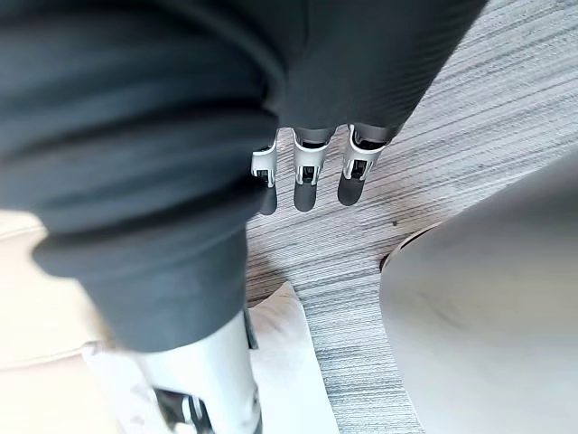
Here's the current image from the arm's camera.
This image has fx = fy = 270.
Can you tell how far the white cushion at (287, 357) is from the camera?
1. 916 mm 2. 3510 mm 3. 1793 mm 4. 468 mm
4. 468 mm
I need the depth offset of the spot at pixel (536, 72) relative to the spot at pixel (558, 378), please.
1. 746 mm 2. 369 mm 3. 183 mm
2. 369 mm
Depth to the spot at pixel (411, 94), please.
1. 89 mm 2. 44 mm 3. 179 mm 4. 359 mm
1. 89 mm
